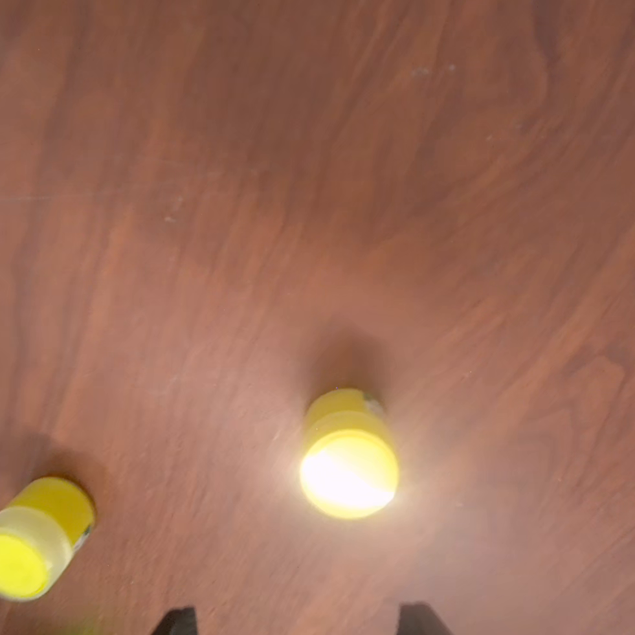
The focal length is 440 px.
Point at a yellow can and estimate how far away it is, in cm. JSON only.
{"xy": [23, 547], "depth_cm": 16.5}
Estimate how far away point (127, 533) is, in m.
0.20
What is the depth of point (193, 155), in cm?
14.4
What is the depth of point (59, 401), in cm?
18.0
